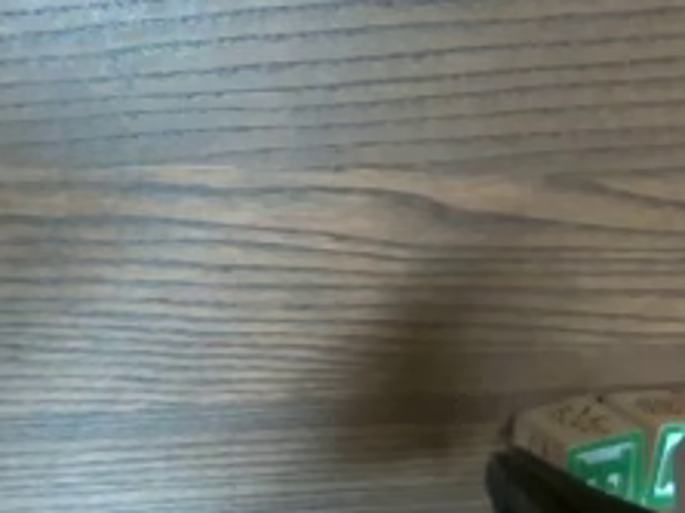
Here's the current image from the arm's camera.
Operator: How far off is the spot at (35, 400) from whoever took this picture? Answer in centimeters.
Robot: ~28.0 cm
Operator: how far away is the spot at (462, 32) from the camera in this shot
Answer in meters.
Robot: ~0.304 m
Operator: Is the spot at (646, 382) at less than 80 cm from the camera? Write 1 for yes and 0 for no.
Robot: 1
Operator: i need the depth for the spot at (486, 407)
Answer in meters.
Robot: ~0.342 m
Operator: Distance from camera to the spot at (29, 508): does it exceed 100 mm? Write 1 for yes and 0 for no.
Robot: 1
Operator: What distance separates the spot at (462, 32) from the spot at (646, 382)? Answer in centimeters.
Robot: ~14.7 cm
